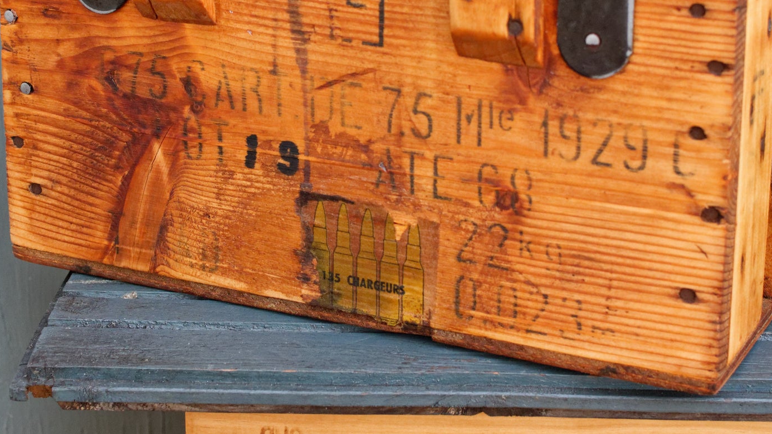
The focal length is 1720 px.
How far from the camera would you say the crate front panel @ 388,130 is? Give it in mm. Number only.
918
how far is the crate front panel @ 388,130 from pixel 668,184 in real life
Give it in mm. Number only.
157
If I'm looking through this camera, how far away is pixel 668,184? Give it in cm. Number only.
85.8
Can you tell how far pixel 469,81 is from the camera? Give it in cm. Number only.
89.0
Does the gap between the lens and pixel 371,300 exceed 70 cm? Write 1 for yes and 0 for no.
1
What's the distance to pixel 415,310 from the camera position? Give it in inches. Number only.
36.9
